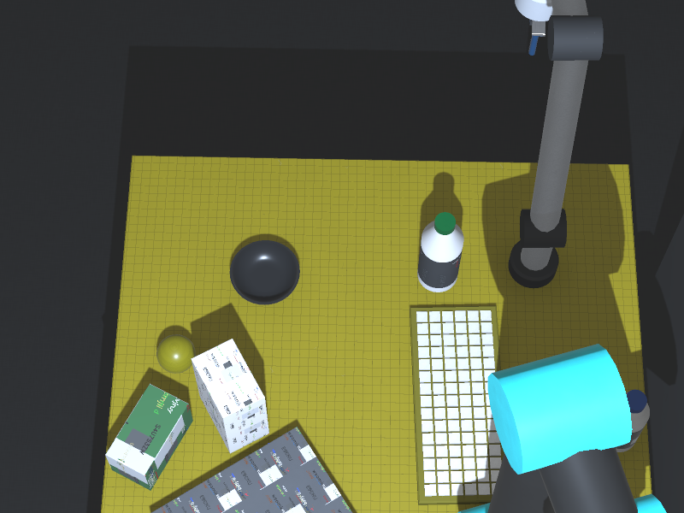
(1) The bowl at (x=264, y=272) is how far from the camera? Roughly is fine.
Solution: around 2.3 metres
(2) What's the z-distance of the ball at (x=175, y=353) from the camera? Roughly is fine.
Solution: around 2.2 metres
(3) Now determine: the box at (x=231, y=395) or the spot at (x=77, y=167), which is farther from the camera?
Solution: the spot at (x=77, y=167)
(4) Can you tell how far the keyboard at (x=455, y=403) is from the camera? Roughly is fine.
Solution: around 2.2 metres
